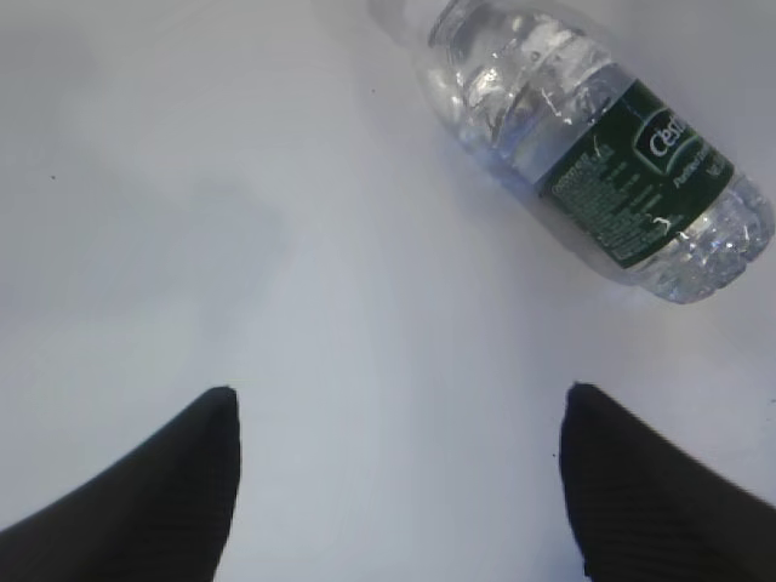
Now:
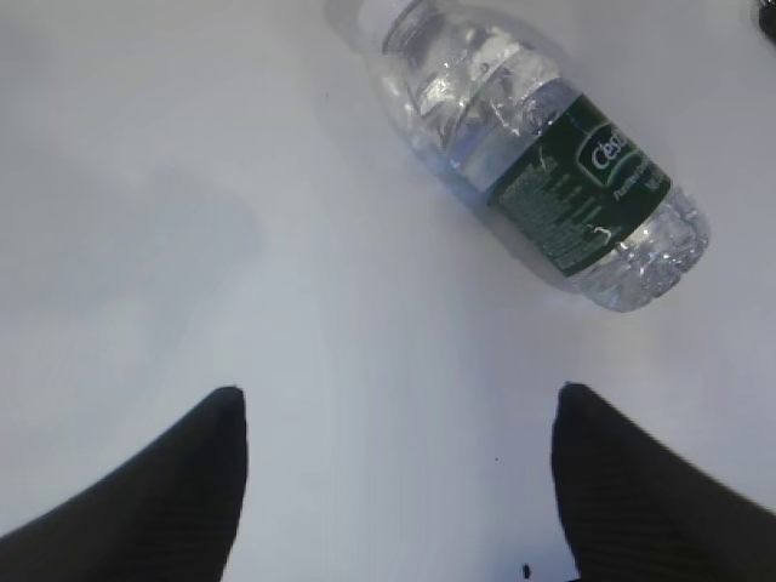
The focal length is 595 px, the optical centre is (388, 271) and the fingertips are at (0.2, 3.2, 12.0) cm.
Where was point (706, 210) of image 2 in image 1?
[770, 196]
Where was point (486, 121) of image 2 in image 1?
[536, 110]
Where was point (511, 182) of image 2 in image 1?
[564, 172]
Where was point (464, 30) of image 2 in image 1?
[512, 19]
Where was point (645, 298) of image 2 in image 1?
[708, 289]
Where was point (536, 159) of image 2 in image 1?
[590, 148]
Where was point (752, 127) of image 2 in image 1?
out of view
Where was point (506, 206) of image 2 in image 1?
[559, 197]
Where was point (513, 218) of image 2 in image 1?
[566, 209]
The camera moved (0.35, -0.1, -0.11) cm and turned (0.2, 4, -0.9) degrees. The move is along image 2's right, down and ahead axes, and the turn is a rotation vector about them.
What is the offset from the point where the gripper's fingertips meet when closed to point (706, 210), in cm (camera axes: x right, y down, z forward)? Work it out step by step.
Same point in image 1: (770, 196)
Lens distortion: small
Corrected for the turn = (770, 196) rotated by (-0.2, -4, 0.9) degrees = (715, 207)
Shift in x = 715 - 706 = 9 px, too small to triangulate
Depth by eye ≈ 29.5 cm
Right of the camera ≈ 15.6 cm
Down from the camera ≈ -3.0 cm
Offset = (right, down, depth) - fingertips = (15.6, -3.0, 29.5) - (0.2, 3.2, 12.0) = (15.4, -6.2, 17.5) cm
Between the fingers? no
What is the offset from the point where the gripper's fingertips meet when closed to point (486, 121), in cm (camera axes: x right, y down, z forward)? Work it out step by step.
Same point in image 1: (536, 110)
Lens distortion: small
Corrected for the turn = (536, 110) rotated by (-0.2, -4, 0.9) degrees = (495, 117)
Shift in x = 495 - 486 = 9 px, too small to triangulate
Depth by eye ≈ 24.9 cm
Right of the camera = (x - centre x) * depth / focal length = (486 - 388) * 24.9 / 595 = 4.1 cm
Down from the camera = (y - centre y) * depth / focal length = (121 - 271) * 24.9 / 595 = -6.3 cm
Offset = (right, down, depth) - fingertips = (4.1, -6.3, 24.9) - (0.2, 3.2, 12.0) = (3.9, -9.5, 12.9) cm
Between the fingers? no
